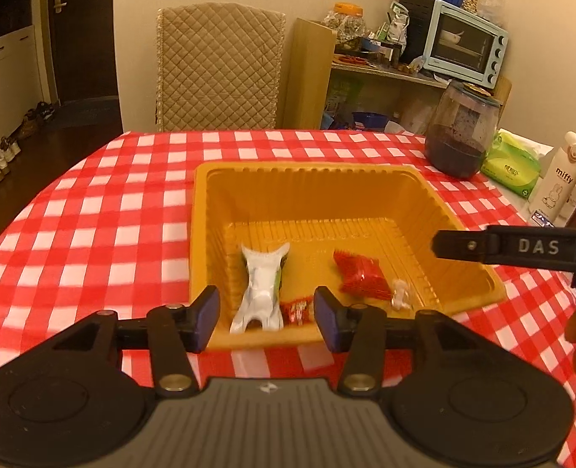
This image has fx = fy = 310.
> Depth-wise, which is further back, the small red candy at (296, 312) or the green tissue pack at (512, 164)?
the green tissue pack
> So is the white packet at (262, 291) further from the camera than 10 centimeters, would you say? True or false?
true
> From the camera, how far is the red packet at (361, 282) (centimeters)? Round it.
28 centimeters
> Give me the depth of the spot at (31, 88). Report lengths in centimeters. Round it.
181 centimeters
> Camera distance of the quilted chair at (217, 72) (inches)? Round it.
37 inches
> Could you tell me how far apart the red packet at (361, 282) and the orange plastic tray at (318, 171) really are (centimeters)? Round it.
14 centimeters
